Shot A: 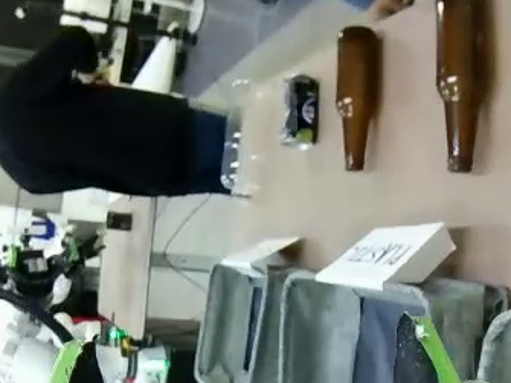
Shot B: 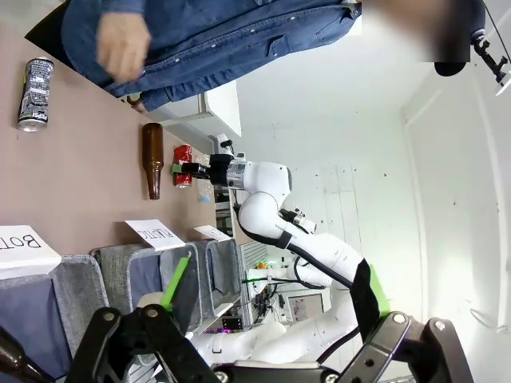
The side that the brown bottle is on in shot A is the right.
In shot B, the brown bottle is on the left.
